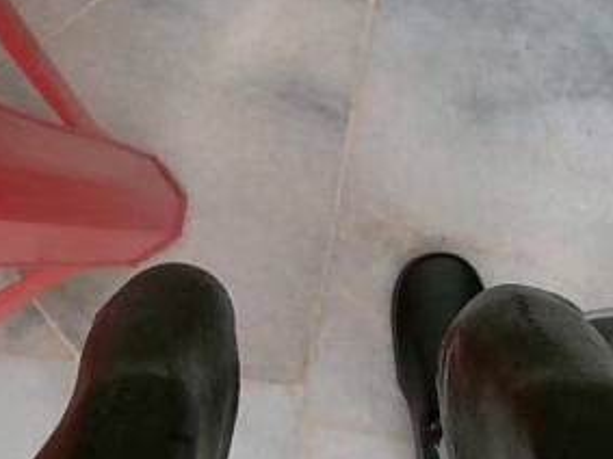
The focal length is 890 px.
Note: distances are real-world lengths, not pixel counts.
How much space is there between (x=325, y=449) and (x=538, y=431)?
59.5 centimetres

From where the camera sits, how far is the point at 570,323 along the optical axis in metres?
0.095

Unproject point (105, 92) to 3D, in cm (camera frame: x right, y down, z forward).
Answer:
(-15.2, -10.3, 66.7)

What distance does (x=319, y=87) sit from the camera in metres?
0.658

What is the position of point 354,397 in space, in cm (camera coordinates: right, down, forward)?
(3.5, 12.5, 65.0)

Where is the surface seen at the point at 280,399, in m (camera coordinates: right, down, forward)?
(-0.020, 0.127, 0.652)

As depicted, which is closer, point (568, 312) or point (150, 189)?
point (568, 312)

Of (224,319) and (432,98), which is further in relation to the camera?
(432,98)

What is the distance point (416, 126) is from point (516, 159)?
76mm

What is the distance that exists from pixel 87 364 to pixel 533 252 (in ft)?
1.970

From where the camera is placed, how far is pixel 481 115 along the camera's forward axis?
0.654 m

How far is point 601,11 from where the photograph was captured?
653 millimetres

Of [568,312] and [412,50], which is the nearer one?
[568,312]

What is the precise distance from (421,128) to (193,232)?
184 mm

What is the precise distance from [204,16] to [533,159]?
0.865 ft

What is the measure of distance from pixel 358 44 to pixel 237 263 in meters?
0.183

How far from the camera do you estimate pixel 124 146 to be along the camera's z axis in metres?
0.601

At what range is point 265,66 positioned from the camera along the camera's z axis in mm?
661

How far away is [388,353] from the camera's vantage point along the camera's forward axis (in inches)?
25.60

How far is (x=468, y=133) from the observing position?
654 mm

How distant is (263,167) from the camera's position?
0.659m
